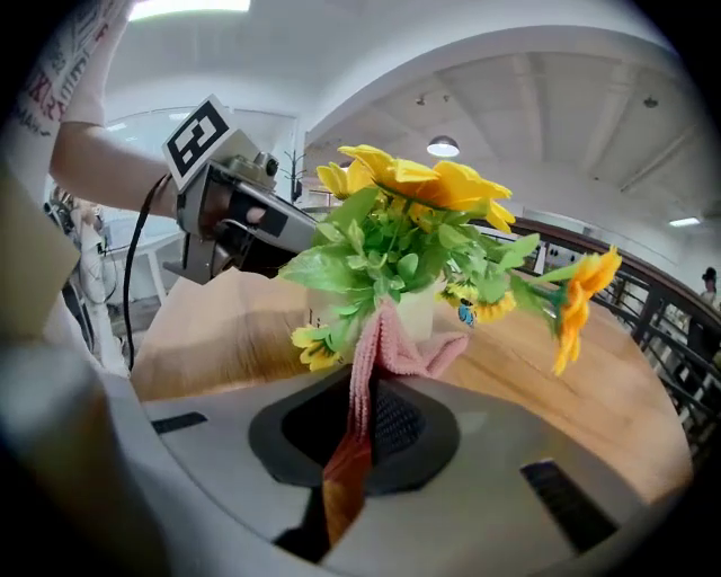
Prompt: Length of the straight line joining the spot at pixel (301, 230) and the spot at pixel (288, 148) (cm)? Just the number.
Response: 275.9

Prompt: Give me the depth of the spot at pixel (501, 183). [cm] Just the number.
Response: 356.2

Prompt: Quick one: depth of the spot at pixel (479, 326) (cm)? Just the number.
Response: 21.1

